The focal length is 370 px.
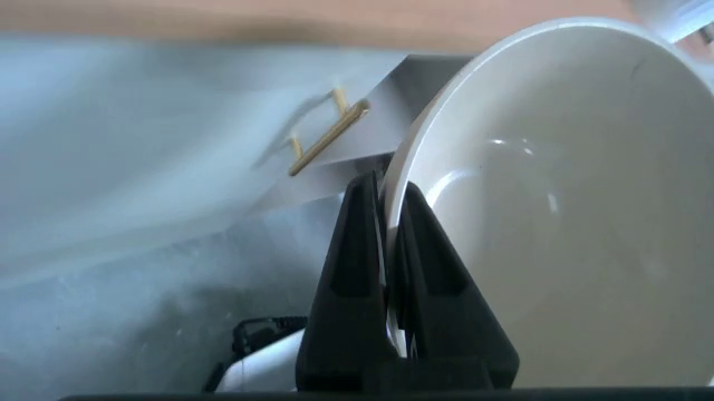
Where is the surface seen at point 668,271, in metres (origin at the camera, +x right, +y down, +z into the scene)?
(0.129, 0.027, 0.148)

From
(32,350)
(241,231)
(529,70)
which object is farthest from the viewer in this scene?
(241,231)

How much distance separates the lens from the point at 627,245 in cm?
15.8

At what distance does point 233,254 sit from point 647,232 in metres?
0.827

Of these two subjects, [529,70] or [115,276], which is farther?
[115,276]

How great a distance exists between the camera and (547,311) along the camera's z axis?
16.4cm

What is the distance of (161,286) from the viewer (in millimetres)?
763

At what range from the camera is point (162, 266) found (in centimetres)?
77.2

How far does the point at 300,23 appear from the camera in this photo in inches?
6.16

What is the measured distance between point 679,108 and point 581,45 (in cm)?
4.6

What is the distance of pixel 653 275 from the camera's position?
151 millimetres

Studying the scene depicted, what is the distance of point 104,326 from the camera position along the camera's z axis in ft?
2.279

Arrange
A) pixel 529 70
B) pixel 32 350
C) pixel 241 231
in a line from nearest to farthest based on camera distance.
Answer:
pixel 529 70, pixel 32 350, pixel 241 231

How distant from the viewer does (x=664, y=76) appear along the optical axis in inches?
5.03

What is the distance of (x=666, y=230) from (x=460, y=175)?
8.6 cm

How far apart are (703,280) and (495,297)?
0.252 feet

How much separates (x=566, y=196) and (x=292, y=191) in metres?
0.698

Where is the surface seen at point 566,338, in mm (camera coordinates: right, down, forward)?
(92, 58, 157)

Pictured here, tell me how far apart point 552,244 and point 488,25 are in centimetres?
15.4

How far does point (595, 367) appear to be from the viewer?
5.80 inches

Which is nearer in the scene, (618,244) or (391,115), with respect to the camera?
(618,244)

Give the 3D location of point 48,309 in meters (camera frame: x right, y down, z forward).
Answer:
(-0.556, 0.190, 0.653)
